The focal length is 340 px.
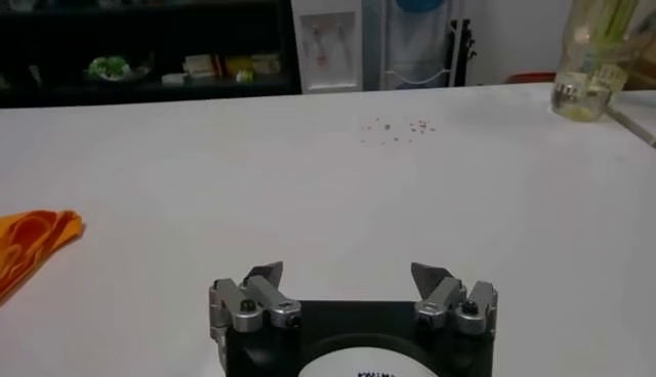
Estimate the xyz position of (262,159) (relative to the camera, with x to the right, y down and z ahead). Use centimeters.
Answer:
(-9.8, -4.4, 48.0)

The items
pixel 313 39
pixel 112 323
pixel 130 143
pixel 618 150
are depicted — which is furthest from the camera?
pixel 313 39

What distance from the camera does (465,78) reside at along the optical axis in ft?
6.29

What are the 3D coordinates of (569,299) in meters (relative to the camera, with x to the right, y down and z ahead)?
(0.193, 0.089, 0.270)

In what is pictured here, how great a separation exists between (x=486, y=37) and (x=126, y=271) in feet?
6.55

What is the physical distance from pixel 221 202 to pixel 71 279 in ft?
0.54

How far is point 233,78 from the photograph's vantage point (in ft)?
5.93

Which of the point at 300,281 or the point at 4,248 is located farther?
the point at 4,248

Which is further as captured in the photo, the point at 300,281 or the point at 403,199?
the point at 403,199

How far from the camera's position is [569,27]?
0.46 m

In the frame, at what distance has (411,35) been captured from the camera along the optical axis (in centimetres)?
181.0

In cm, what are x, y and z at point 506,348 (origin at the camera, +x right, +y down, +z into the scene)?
(12.8, 11.6, 24.3)

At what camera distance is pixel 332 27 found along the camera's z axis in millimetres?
1473

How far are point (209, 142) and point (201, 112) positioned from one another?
134mm

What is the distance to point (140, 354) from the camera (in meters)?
0.26

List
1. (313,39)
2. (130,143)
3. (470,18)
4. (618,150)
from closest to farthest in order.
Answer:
(618,150)
(130,143)
(313,39)
(470,18)

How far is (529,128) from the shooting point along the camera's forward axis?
494mm

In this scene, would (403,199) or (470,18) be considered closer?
(403,199)

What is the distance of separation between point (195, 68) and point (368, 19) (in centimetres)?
97.9

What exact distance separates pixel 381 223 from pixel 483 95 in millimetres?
386

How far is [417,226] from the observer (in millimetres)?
349

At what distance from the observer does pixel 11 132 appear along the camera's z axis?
622 millimetres

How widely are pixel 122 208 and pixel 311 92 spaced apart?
1344mm
